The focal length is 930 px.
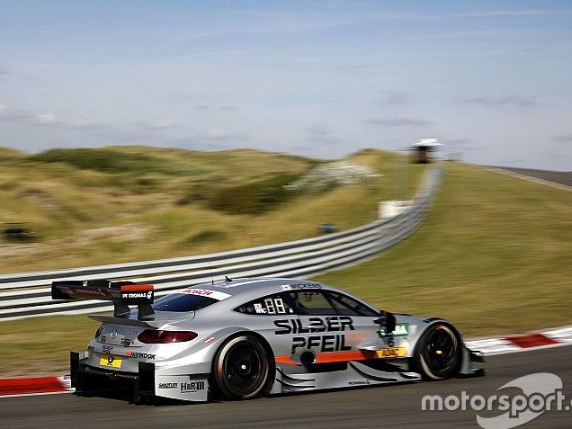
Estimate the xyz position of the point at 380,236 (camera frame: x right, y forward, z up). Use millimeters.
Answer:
(2397, 23437, -568)

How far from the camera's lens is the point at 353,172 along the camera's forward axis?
142ft

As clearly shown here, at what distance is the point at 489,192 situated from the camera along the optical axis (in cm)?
3660

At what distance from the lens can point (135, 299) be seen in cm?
806

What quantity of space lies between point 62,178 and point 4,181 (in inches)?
269

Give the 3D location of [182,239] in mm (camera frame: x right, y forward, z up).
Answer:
(-3855, 34350, -935)

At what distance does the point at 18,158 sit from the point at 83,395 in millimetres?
62735

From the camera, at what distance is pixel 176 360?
7.84 metres

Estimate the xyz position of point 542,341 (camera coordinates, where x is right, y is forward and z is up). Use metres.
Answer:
(3.22, 11.67, -1.59)

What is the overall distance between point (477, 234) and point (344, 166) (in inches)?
771

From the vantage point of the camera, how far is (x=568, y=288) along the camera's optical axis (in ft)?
55.8

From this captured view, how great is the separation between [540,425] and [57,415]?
3.86 metres

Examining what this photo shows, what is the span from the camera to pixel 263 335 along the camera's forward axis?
8.36 meters

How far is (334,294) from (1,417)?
3.34m

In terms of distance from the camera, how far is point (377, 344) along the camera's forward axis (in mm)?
9131

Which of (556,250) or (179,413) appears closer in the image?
(179,413)

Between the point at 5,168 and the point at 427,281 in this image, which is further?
the point at 5,168

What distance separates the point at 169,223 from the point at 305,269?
65.0 feet

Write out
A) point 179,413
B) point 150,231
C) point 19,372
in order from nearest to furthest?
point 179,413 → point 19,372 → point 150,231

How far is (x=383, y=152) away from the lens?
192 feet

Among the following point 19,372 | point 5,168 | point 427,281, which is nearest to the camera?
point 19,372

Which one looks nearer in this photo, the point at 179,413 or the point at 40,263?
the point at 179,413

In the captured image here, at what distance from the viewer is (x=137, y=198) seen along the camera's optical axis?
52.1 m
